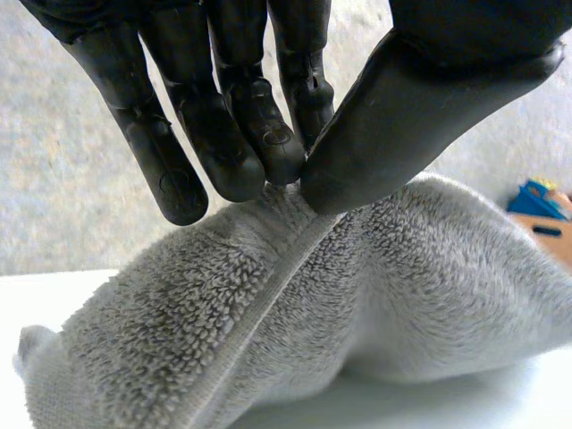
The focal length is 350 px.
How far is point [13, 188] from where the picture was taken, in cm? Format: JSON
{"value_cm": 49.9}
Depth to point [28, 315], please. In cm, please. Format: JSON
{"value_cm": 41.8}
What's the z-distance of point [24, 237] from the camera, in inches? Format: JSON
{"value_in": 20.3}
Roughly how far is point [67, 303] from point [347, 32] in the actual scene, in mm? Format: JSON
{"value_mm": 759}
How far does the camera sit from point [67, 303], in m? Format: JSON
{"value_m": 0.461}
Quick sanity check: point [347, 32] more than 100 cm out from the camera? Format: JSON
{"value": false}
